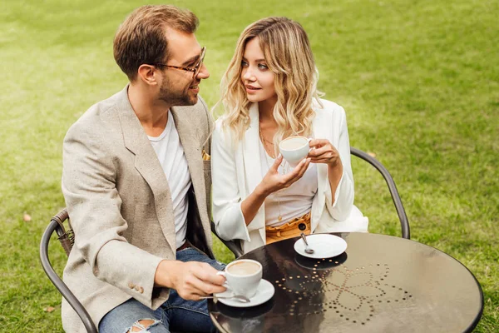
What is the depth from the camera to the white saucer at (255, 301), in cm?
224.2
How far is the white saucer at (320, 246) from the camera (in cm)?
265.2
